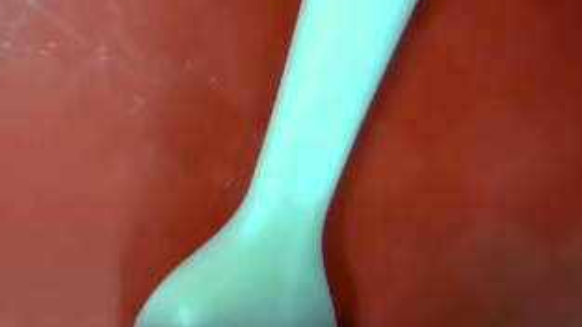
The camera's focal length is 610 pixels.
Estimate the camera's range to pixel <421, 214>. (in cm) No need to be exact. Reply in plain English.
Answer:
The camera depth at pixel <421, 214> is 10cm.
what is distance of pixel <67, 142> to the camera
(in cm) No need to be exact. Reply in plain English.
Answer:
Judging by eye, pixel <67, 142> is 10cm from the camera.
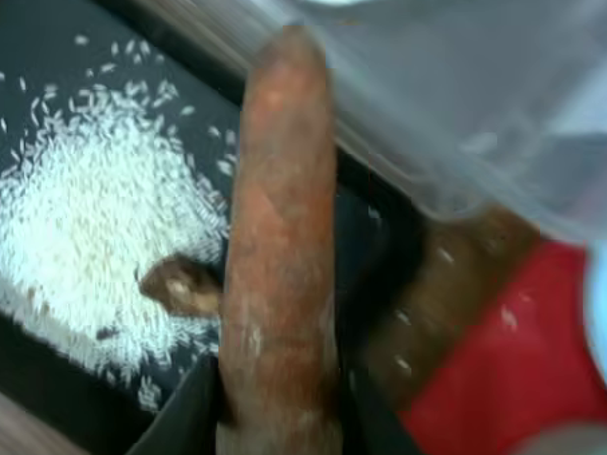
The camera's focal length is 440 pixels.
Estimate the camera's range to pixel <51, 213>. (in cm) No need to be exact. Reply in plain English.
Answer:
The camera depth at pixel <51, 213> is 23cm.
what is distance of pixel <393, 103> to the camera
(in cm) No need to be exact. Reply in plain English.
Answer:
Judging by eye, pixel <393, 103> is 22cm from the camera.
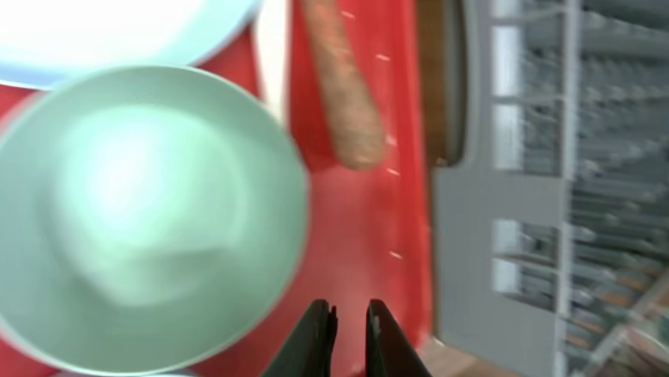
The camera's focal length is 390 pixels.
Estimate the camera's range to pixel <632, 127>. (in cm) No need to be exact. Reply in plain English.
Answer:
The camera depth at pixel <632, 127> is 50cm.
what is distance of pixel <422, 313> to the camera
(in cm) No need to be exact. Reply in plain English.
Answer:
Judging by eye, pixel <422, 313> is 30cm from the camera.
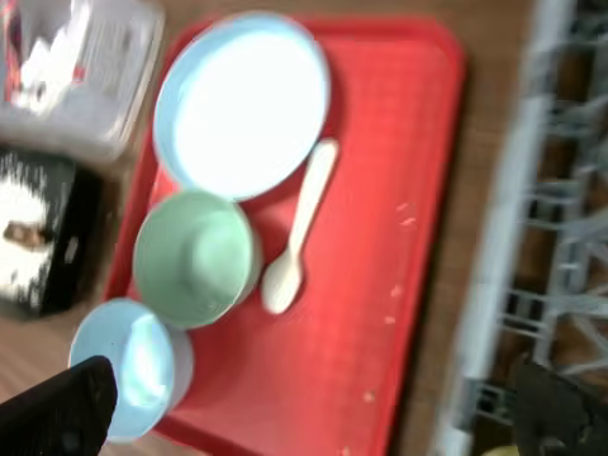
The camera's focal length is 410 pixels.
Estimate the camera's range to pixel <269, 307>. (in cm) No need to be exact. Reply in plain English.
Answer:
The camera depth at pixel <269, 307> is 36cm.
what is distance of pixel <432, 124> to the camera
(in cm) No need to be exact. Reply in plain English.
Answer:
Judging by eye, pixel <432, 124> is 34cm from the camera.
